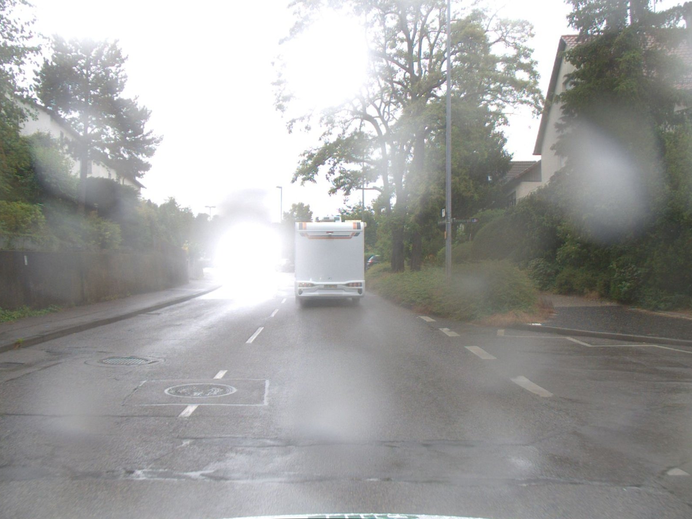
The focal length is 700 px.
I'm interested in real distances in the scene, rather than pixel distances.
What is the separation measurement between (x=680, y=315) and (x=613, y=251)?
3.31m

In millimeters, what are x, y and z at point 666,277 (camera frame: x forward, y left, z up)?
(18436, -8334, -433)

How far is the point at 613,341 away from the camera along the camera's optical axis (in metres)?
13.5

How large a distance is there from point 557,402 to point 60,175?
18.0 metres

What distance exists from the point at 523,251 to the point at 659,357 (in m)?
17.1

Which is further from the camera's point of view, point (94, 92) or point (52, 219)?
point (94, 92)

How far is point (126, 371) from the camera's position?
9588 mm

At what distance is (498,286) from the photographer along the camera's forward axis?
1727 cm

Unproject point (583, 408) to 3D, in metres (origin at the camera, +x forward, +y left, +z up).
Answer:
(7.53, -2.53, -1.51)

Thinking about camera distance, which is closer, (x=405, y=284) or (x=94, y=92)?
(x=405, y=284)

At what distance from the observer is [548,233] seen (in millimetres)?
25920

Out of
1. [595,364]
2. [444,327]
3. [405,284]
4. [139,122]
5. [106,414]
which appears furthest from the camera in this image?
[139,122]

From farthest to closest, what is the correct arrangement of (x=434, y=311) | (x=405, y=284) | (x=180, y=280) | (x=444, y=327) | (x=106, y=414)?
(x=180, y=280), (x=405, y=284), (x=434, y=311), (x=444, y=327), (x=106, y=414)

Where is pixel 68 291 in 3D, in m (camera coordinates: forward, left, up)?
(19.72, 7.91, -0.87)

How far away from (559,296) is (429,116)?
786cm

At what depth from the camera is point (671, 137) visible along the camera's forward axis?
1856 centimetres

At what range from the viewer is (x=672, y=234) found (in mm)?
18089

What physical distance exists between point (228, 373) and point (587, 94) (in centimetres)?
1549

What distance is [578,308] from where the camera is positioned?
18.4 meters

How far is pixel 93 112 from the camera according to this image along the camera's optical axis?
27039 mm

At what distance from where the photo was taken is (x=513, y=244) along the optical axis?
31808 millimetres

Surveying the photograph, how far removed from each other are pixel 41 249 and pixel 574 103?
54.2ft

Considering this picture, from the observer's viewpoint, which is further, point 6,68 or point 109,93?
point 109,93
